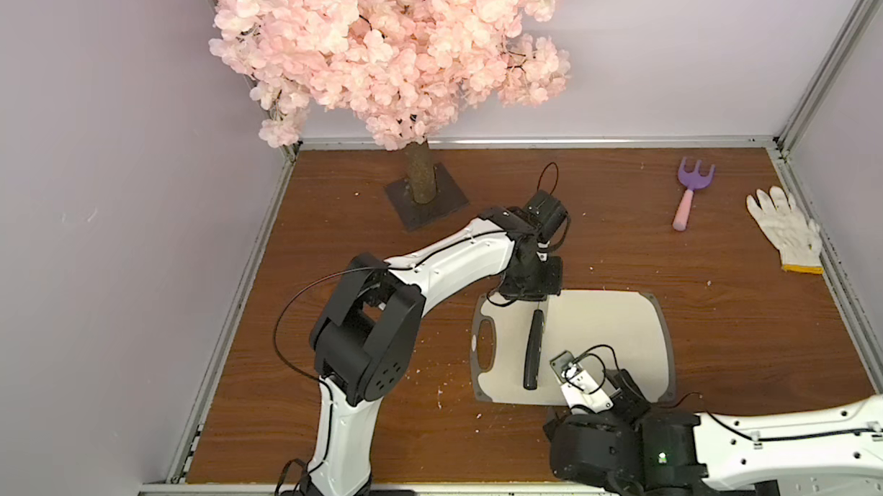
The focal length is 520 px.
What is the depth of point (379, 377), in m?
0.52
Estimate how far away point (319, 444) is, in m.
0.61
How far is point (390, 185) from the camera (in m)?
1.16
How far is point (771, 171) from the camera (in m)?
1.18
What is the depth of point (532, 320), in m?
0.88
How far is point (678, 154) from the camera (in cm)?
121.0
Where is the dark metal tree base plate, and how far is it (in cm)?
(449, 199), 113.9 cm
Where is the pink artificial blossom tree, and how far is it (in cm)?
(395, 26), 73.5 cm
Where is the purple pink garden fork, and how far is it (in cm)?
(693, 181), 114.7 cm
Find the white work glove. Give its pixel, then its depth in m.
(797, 240), 1.052 m
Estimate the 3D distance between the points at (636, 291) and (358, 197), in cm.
62.2
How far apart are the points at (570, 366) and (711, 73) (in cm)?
75.0
